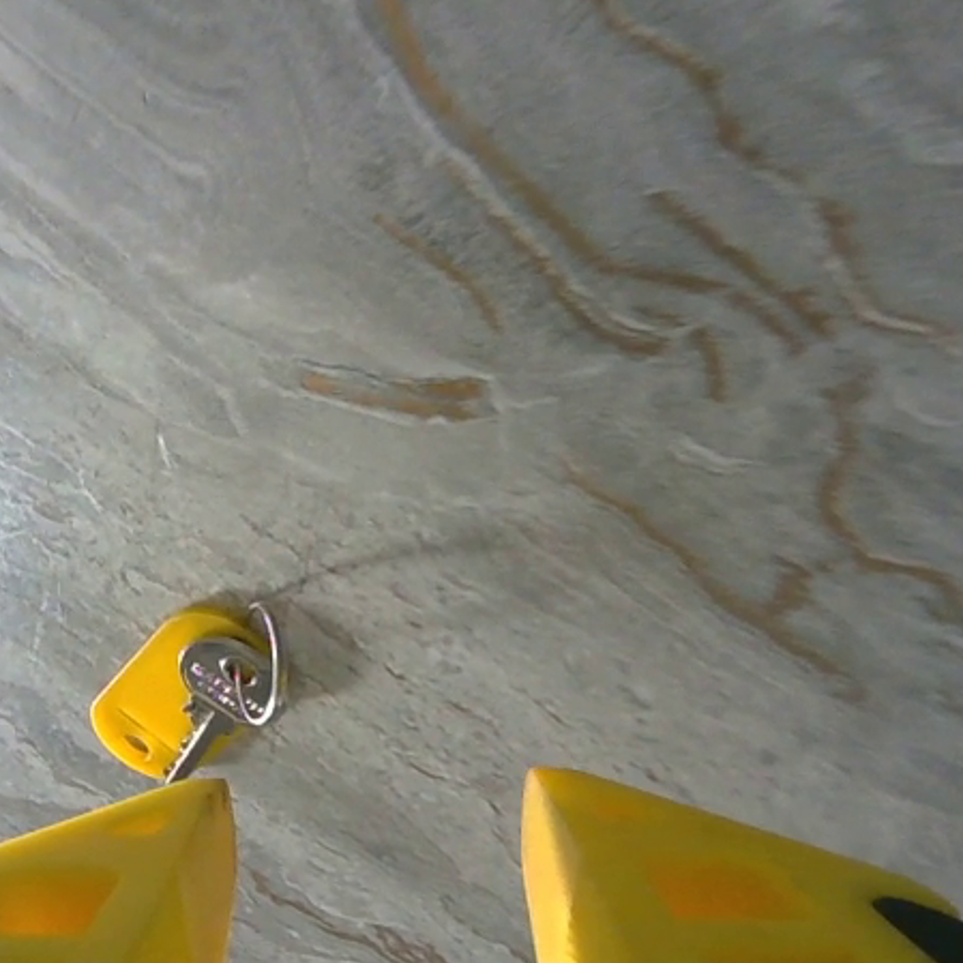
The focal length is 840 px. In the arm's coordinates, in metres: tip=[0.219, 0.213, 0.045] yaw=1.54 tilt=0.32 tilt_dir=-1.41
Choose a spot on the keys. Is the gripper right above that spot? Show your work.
Keys: pixel (185, 691)
Where the gripper would land: (444, 645)
Offset right in the picture ≈ -0.042 m
Offset up in the picture ≈ -0.017 m
Picture right, in the arm's axes = (cos(yaw), sin(yaw)) = (cos(1.54), sin(1.54)) = (0.031, 1.000)
Picture up, in the arm's axes = (-sin(yaw), cos(yaw)) = (-1.000, 0.031)
Move = offset right · picture right + offset up · picture up = -0.042 · (0.031, 1.000) + (-0.017) · (-1.000, 0.031) = (0.016, -0.043) m
Goal = tip + move = (0.219, 0.213) + (0.016, -0.043) = (0.235, 0.170) m
Distance to move = √(0.016² + (-0.043)²) = 0.046 m
Lined up (within 0.02 m)? 0.046 ≥ 0.02, so no
